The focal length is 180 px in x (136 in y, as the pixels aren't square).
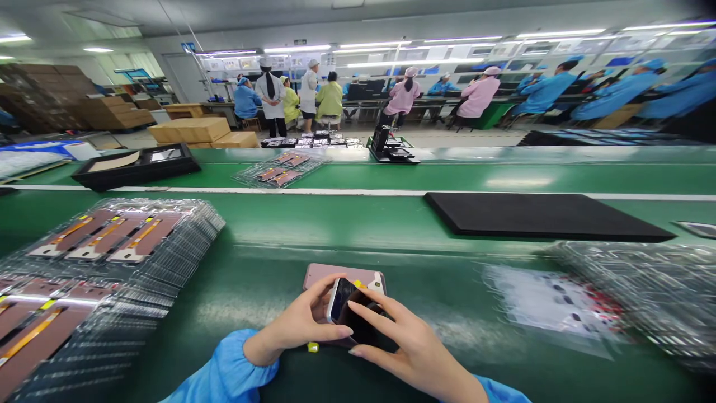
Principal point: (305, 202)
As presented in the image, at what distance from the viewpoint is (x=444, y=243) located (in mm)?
463

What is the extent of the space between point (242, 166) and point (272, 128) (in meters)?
2.970

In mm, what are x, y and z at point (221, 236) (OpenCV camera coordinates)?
(-244, 130, 514)

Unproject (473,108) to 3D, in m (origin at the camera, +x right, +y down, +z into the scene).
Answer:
(2.906, -2.171, 3.027)

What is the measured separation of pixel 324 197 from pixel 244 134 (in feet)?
6.117

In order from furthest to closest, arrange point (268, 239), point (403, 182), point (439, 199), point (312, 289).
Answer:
point (403, 182), point (439, 199), point (268, 239), point (312, 289)

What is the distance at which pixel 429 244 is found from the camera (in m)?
0.462

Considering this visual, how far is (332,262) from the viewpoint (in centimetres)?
42.2

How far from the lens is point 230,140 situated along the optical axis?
1943 mm

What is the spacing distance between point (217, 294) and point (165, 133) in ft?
7.049

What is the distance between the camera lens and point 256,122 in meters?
3.561

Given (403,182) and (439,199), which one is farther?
(403,182)

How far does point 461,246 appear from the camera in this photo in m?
0.456

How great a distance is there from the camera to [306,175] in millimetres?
797

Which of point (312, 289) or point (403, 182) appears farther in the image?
point (403, 182)

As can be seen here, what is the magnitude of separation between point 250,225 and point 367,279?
36.4 cm

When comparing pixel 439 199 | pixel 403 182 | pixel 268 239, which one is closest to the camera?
pixel 268 239

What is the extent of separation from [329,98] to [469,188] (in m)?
3.303

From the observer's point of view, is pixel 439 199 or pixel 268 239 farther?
pixel 439 199

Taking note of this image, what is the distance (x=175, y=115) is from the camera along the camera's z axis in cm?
387.0

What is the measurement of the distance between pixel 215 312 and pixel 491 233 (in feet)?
2.382

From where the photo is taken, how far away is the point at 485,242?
465 mm

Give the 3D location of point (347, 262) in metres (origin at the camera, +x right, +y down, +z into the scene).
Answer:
(0.102, 0.190, 0.421)
